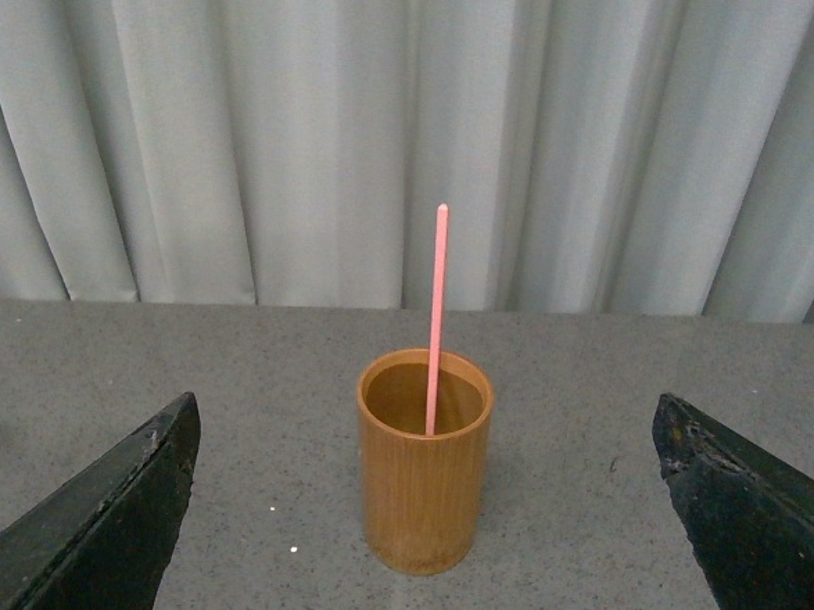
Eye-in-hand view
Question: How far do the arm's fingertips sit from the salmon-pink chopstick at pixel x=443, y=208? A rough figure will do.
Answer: 11 inches.

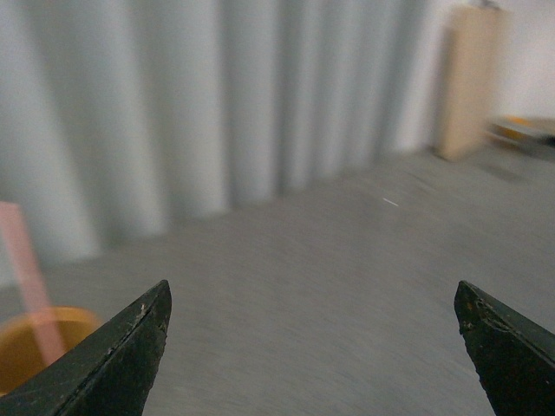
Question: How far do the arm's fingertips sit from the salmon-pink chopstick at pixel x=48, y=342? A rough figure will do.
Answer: 12 inches.

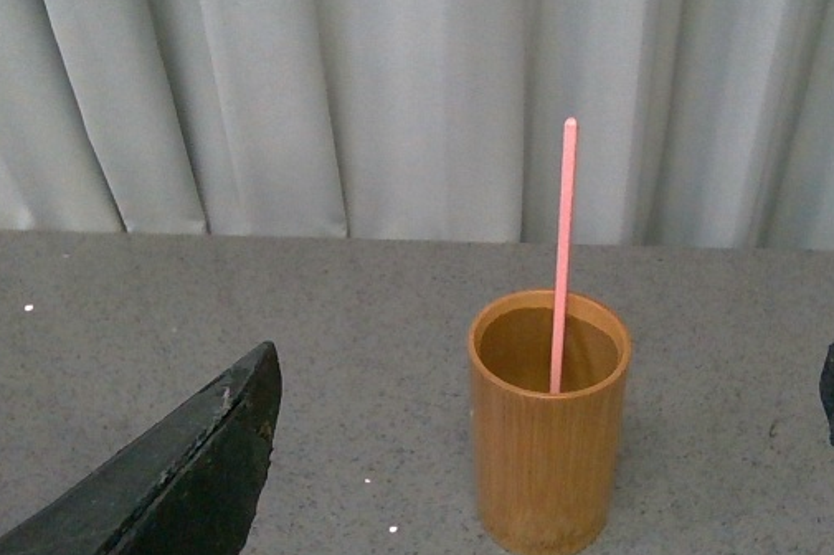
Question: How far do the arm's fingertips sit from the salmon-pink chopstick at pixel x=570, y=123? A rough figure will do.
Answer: 11 inches.

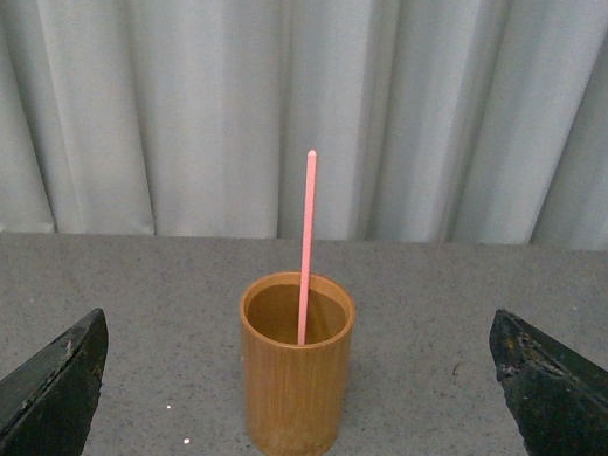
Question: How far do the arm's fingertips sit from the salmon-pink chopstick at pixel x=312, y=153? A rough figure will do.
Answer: 11 inches.

